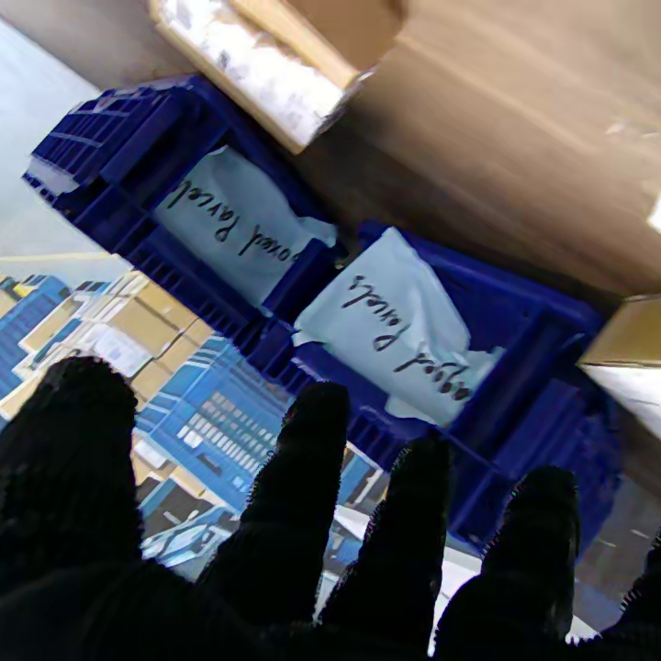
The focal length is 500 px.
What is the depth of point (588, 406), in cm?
25.7
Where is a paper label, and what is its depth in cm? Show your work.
Pixel: (224, 212)
Edge pixels: (210, 265), (277, 188)
Size in the image = sqrt((277 - 210)**2 + (265 - 188)**2) = 102 px
True size ~ 8.2 cm
Depth = focal length * true size / size in the image = 500 * 8.2 / 102 = 40.2 cm
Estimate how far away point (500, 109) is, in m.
0.20
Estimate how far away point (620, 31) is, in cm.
14.3
